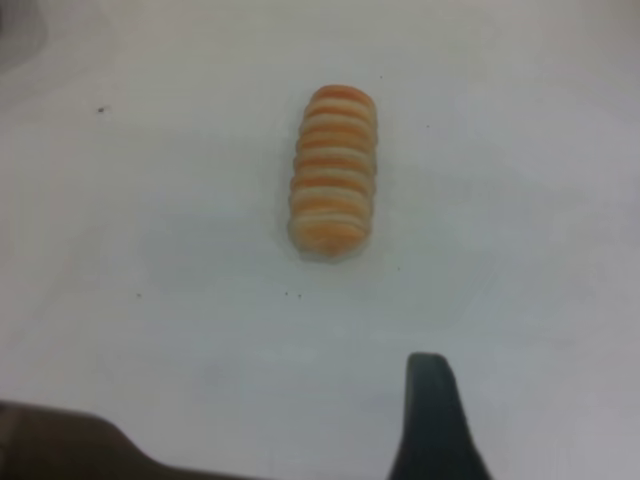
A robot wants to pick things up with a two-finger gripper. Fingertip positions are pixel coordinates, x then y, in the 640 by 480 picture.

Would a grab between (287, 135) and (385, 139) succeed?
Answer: Yes

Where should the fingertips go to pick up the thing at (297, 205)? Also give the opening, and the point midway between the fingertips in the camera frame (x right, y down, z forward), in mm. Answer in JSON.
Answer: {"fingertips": [[281, 168], [386, 180]], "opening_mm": 85, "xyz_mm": [15, -57, 485]}

